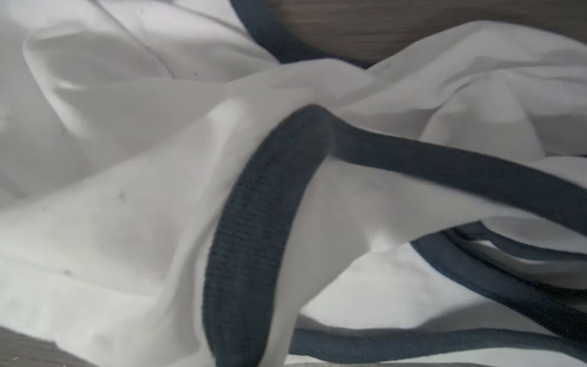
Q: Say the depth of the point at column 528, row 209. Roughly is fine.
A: The point at column 528, row 209 sits about 16 cm away.
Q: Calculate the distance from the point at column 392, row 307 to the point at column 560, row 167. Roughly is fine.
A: Straight line: 10 cm.
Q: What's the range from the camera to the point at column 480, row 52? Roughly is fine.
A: Somewhere near 18 cm.
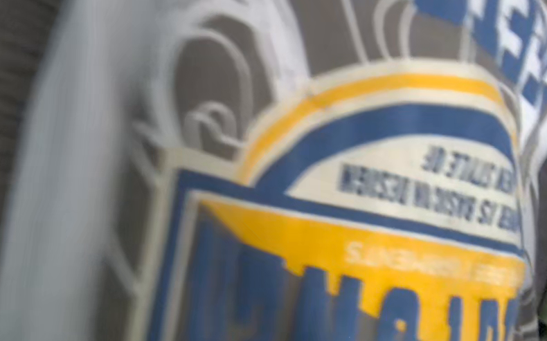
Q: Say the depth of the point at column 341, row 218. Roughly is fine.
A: The point at column 341, row 218 sits about 10 cm away.
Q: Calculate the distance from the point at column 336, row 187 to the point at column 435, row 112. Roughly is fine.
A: Straight line: 3 cm.
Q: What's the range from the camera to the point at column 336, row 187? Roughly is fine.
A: Somewhere near 10 cm.
